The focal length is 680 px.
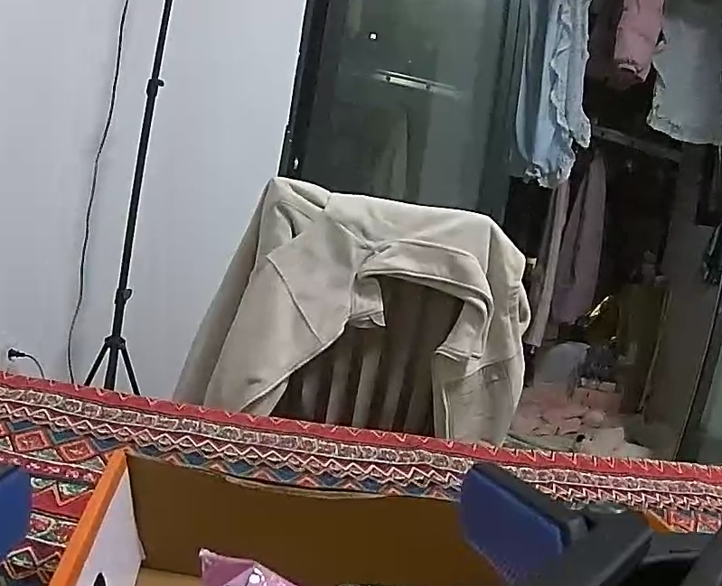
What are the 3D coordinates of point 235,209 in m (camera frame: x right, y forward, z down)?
(-0.334, 1.784, -0.224)

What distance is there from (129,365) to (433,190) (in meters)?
1.06

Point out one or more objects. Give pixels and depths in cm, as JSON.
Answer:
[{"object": "light stand", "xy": [154, 99], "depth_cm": 162.7}, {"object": "beige jacket", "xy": [371, 298], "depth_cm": 117.5}, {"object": "open cardboard box", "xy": [299, 519], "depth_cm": 35.2}]

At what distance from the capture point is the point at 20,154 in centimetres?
122.2

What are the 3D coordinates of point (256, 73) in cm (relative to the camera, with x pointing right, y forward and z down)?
(-27.1, 175.2, -59.7)

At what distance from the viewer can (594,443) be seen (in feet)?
9.29

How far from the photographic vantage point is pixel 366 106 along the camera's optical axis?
2.02 meters

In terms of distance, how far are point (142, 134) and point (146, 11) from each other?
13.20 inches

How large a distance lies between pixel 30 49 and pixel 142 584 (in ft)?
3.94

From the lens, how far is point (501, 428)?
4.029 ft

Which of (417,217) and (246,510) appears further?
(417,217)

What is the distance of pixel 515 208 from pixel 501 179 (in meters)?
1.23

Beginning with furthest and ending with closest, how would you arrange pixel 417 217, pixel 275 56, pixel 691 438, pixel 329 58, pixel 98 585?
pixel 691 438
pixel 329 58
pixel 275 56
pixel 417 217
pixel 98 585

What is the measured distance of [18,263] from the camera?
129.8 cm

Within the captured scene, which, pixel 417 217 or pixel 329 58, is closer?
pixel 417 217

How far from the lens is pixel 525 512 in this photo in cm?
11.5

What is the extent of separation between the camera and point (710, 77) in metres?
2.79

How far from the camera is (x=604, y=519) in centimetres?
9.8
